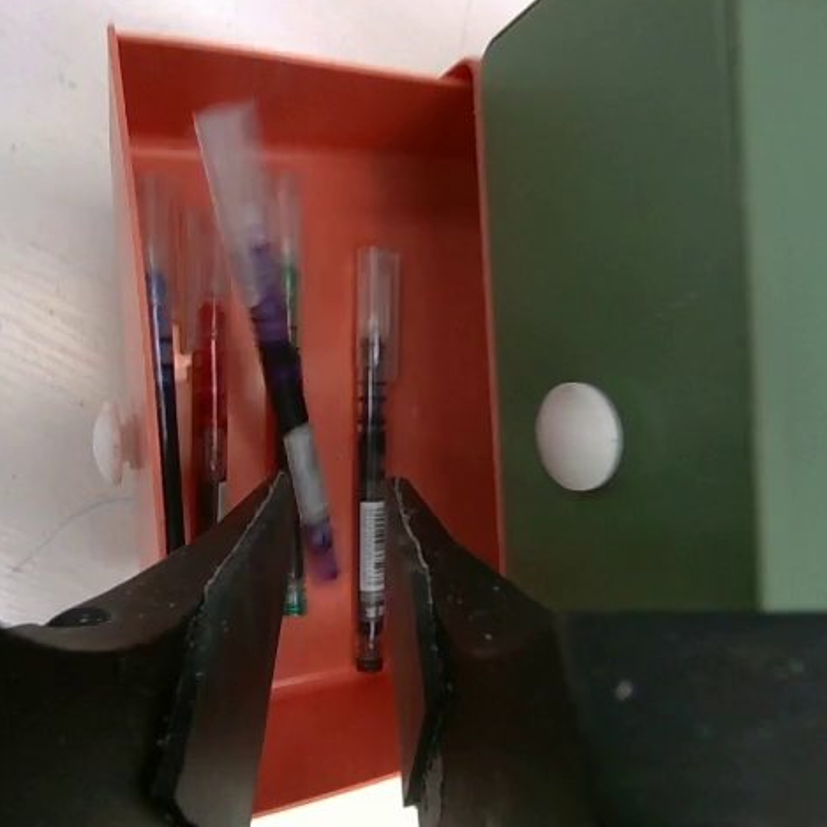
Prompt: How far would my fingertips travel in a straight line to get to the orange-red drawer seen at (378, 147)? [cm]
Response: 12.5 cm

